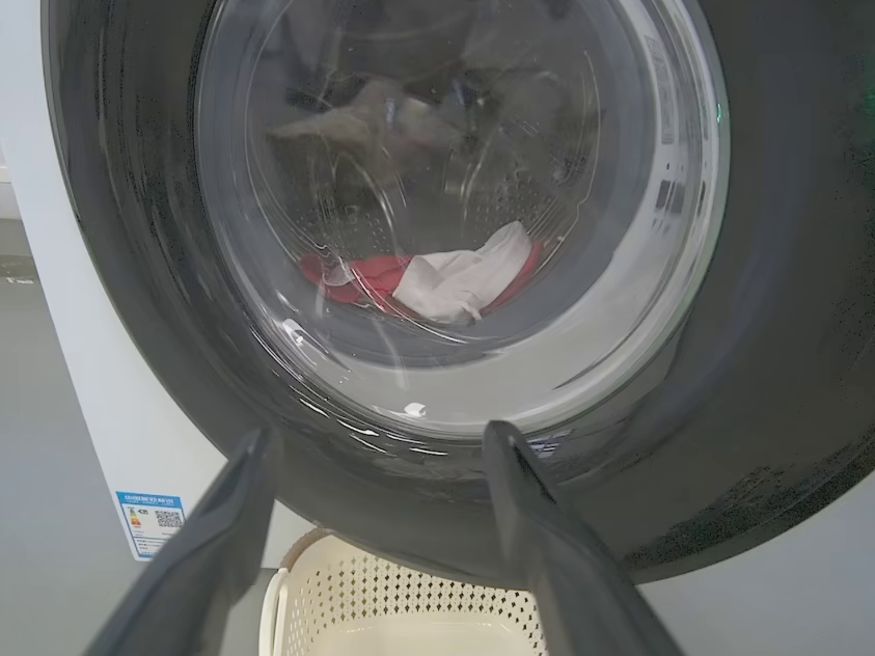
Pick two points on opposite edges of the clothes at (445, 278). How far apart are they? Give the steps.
Physical size ≈ 18.6 cm
Endpoints: (330, 298), (534, 264)
Apparent size = √((534 - 330)² + (298 - 264)²) = 207 px
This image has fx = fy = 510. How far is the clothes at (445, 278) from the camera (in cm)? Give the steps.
Depth = focal length × physical size / apparent size = 510 × 18.6 / 207 = 45.8 cm
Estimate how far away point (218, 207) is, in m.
0.368
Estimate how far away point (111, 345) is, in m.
0.412
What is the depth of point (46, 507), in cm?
64.4
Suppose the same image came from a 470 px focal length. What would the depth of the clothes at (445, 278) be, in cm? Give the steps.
Depth = focal length × physical size / apparent size = 470 × 18.6 / 207 = 42.2 cm
